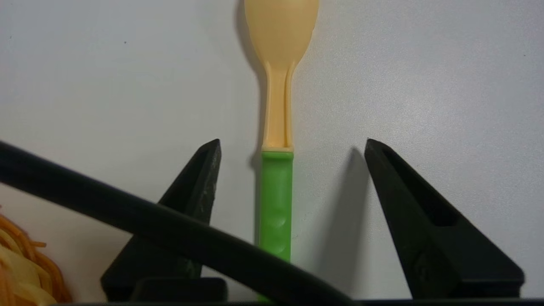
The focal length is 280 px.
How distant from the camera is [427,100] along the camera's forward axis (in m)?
0.138

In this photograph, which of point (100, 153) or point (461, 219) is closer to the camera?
point (461, 219)

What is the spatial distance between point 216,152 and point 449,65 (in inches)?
4.94

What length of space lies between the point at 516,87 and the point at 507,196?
2.16 inches

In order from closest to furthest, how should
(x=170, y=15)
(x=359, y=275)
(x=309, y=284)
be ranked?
(x=309, y=284) → (x=359, y=275) → (x=170, y=15)

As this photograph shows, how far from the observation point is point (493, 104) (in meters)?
0.136

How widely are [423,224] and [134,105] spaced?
0.465 feet

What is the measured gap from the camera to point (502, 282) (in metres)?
0.062

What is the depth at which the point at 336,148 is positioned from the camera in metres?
0.137

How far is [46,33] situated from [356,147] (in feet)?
0.593

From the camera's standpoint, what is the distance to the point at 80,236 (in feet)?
0.452

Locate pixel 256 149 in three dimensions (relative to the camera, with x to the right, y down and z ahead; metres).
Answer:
(-0.008, -0.003, 0.139)

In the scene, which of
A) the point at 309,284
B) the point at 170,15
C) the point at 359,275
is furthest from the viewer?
the point at 170,15

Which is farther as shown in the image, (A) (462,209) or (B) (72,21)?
(B) (72,21)

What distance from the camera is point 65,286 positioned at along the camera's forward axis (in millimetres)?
135

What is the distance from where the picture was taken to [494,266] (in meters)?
0.065

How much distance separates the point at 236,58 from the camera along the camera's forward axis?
0.475 ft

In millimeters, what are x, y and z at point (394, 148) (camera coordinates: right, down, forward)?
(61, -3, 136)

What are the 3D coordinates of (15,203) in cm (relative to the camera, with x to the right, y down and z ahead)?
(-13.3, 2.5, 14.1)

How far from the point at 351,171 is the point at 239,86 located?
7.2 cm

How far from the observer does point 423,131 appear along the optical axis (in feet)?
0.446

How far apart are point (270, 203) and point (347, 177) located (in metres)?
0.041

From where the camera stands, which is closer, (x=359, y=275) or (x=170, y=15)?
(x=359, y=275)
